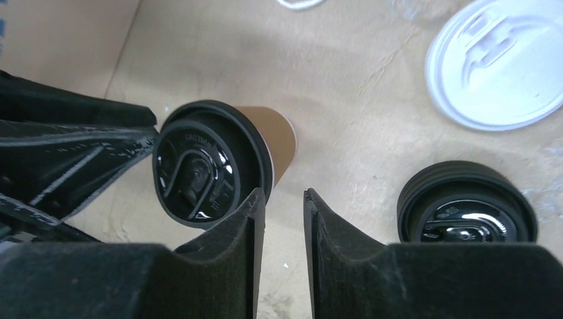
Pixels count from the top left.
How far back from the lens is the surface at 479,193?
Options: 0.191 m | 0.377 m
0.191 m
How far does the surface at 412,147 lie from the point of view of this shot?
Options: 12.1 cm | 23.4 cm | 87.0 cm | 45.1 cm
23.4 cm
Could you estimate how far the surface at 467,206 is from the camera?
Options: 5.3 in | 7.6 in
7.6 in
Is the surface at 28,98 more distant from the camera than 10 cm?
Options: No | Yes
Yes
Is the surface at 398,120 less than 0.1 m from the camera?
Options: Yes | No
No
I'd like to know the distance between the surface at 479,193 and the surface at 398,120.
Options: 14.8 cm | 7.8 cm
7.8 cm
